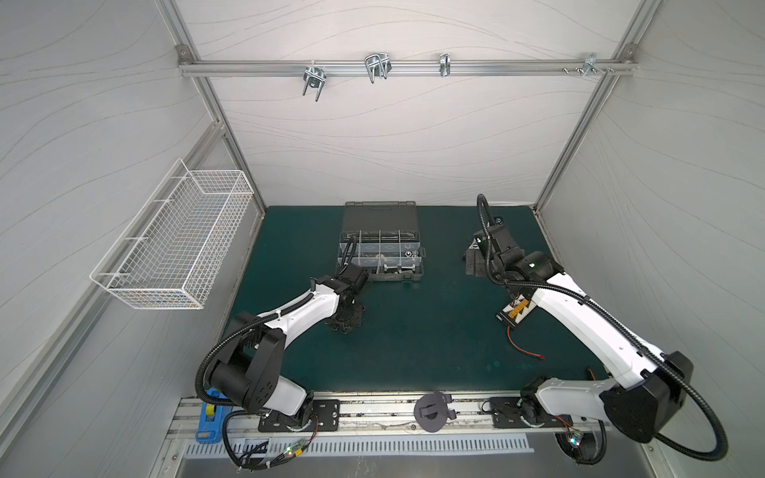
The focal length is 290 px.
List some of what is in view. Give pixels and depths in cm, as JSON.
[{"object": "black round cap", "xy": [431, 411], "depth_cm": 74.0}, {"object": "white wire basket", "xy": [171, 257], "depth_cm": 69.5}]
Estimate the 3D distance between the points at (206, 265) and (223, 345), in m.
0.265
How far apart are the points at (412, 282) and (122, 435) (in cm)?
80.2
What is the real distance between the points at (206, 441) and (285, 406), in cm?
30.4
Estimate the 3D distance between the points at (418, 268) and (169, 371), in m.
0.756
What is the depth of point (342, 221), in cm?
116.8
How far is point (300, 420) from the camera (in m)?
0.658
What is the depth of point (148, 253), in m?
0.643
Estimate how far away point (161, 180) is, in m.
0.683
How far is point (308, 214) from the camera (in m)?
1.253
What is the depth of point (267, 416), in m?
0.747
